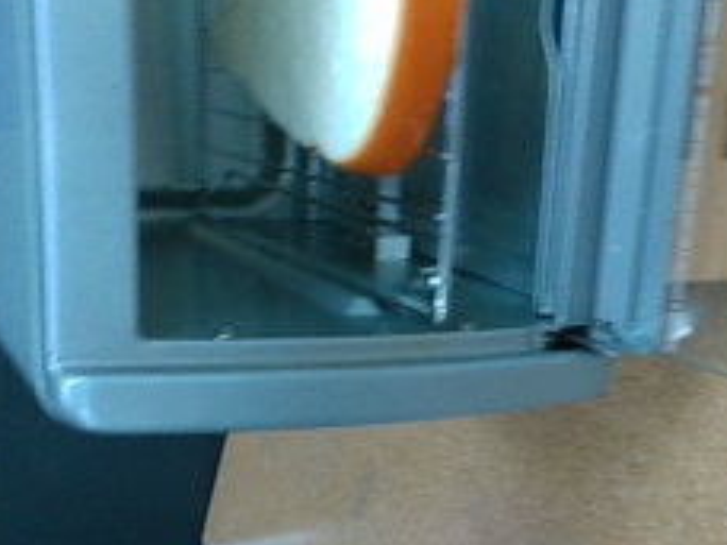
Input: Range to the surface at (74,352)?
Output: Close to 27.2 cm.
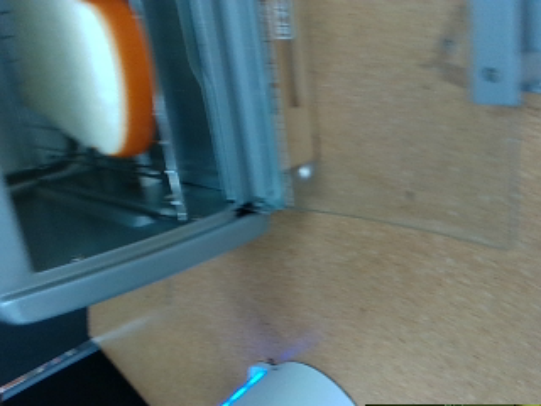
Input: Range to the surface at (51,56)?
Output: Close to 32.6 cm.
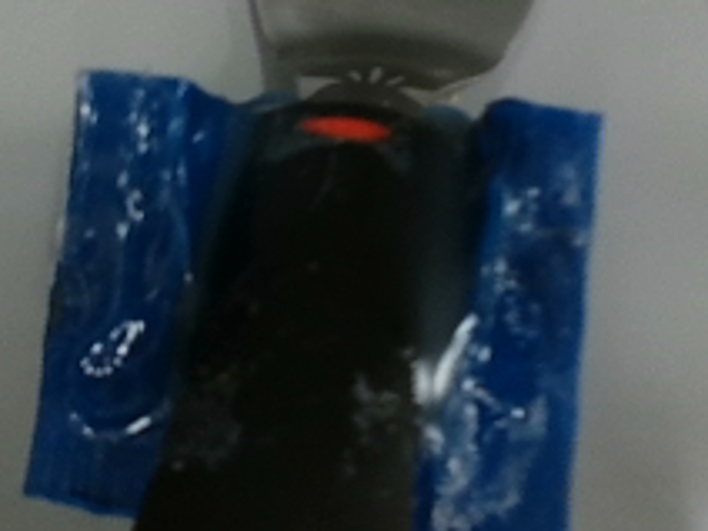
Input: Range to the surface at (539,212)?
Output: Close to 9.2 cm.
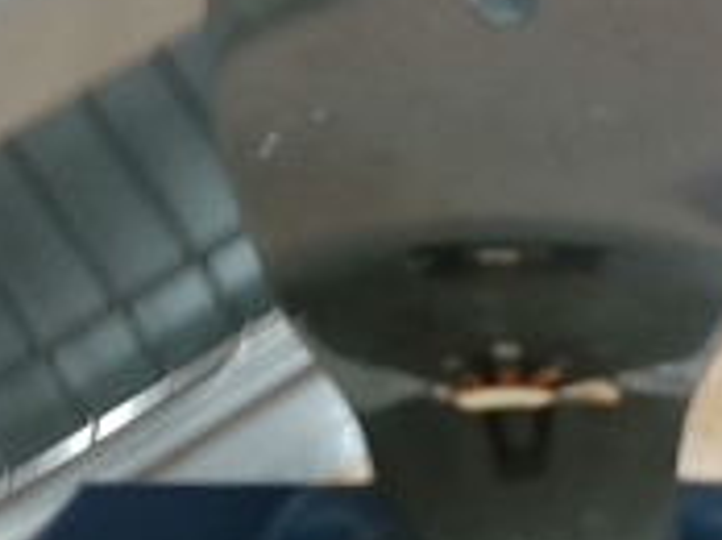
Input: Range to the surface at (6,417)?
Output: Close to 25.3 cm.
